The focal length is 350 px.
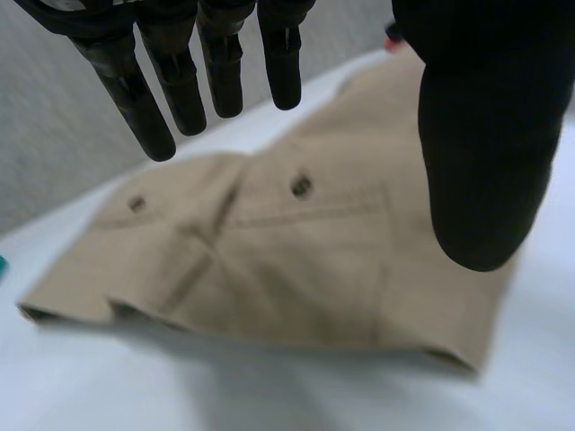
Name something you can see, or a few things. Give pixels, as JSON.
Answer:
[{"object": "shorts", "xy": [287, 260]}]

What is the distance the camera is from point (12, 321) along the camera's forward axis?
0.337 m

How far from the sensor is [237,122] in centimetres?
75.4

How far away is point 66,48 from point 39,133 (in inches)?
6.17

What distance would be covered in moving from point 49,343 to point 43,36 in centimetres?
55.6

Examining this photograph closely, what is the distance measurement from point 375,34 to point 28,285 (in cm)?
99.5

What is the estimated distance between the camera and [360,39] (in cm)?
96.1

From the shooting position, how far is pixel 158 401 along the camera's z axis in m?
0.206

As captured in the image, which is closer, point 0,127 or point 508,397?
point 508,397

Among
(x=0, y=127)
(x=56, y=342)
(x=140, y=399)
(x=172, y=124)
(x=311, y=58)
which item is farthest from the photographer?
(x=311, y=58)

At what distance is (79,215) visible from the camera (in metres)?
0.563

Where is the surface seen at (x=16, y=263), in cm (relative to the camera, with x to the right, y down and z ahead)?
(-36.6, 6.1, 47.1)

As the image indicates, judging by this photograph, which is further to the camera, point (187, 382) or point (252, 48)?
point (252, 48)

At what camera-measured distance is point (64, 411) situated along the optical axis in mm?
229

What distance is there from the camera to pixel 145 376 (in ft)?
0.738

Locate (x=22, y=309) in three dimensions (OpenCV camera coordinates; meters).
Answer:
(-0.260, 0.089, 0.342)

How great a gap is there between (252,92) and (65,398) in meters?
0.726

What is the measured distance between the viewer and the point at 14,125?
23.60 inches
